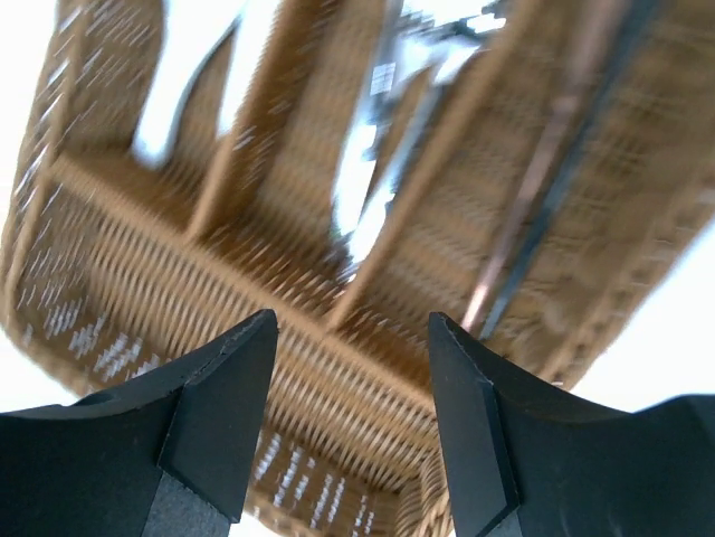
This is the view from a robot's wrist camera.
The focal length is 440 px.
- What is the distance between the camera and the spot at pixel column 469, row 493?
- About 0.089 m.
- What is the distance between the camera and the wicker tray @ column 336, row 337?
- About 0.211 m.
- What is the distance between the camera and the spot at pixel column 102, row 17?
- About 0.211 m.
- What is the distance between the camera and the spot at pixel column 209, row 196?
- About 0.213 m.
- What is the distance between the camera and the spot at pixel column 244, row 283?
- About 0.215 m.
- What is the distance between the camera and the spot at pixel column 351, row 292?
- About 0.207 m.
